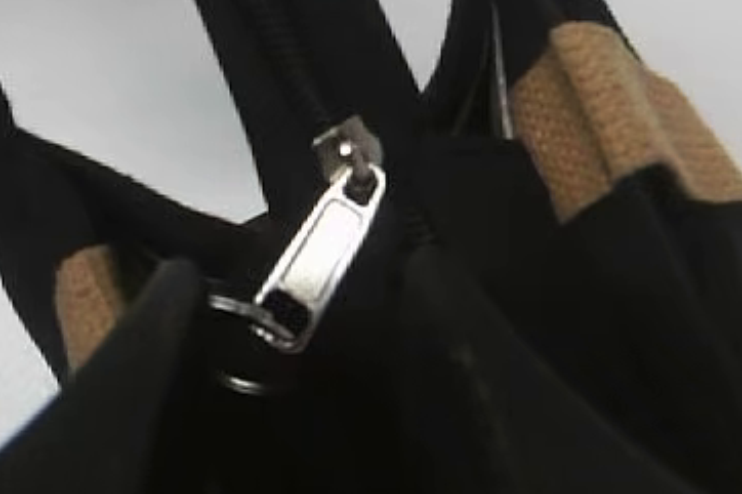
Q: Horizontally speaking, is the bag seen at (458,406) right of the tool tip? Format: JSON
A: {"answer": true}
